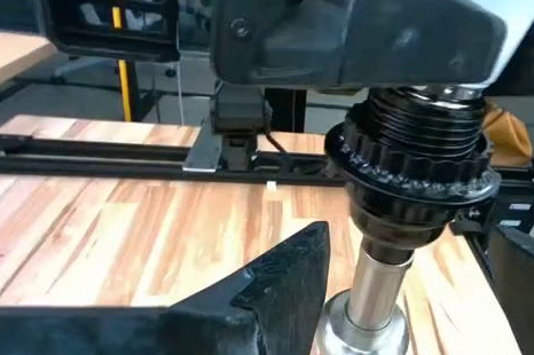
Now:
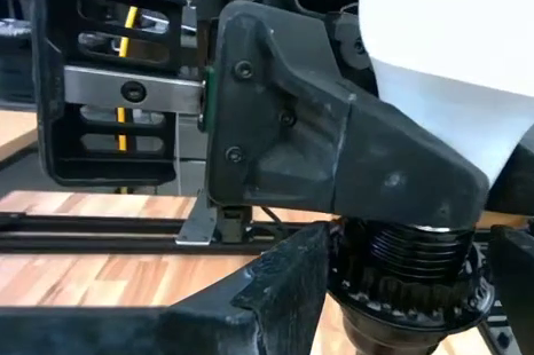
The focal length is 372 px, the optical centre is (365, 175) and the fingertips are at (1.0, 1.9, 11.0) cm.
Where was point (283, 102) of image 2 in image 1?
out of view
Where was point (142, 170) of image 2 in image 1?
[144, 46]
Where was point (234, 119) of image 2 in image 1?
out of view
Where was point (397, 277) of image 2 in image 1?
[406, 152]
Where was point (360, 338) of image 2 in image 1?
[367, 221]
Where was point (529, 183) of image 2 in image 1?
out of view
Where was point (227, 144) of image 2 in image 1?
[232, 17]
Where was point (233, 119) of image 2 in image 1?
out of view
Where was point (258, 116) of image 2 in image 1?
out of view
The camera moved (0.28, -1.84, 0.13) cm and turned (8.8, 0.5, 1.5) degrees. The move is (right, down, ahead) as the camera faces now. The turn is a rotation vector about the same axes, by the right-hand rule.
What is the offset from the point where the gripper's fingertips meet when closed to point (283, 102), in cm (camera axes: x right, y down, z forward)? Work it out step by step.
Match in image 1: out of view, so can't triangulate
Estimated depth ≈ 11.2 cm
Right of the camera = (x - centre x) × depth / focal length = (283 - 365) × 11.2 / 372 = -2.5 cm
Down from the camera = (y - centre y) × depth / focal length = (102 - 175) × 11.2 / 372 = -2.2 cm
Offset = (right, down, depth) - fingertips = (-2.5, -2.2, 11.2) - (1.0, 1.9, 11.0) = (-3.5, -4.1, 0.2) cm
Between the fingers? no
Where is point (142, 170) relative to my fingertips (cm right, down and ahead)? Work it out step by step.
Match in image 1: (144, 46)
Lens distortion: small
Corrected for the turn = (144, 46) rotated by (-8.8, -0.5, -1.5) degrees = (146, 112)
Parallax in y = 112 - 170 = -58 px
Pixels from centre = 112 - 175 = -63 px
Depth = (focal length × move down - pixels from centre × move ahead) / parallax = (372 × (-1.84) - (-63) × 0.13) / (-58) = (-684.48 - (-8.19)) / (-58) = -676.29 / (-58) = 11.7 cm
Right of the camera = (x - centre x) × depth / focal length = (142 - 365) × 11.7 / 372 = -7.0 cm
Down from the camera = (y - centre y) × depth / focal length = (170 - 175) × 11.7 / 372 = -0.2 cm
Offset = (right, down, depth) - fingertips = (-7.0, -0.2, 11.7) - (1.0, 1.9, 11.0) = (-8.0, -2.1, 0.7) cm
Between the fingers? no
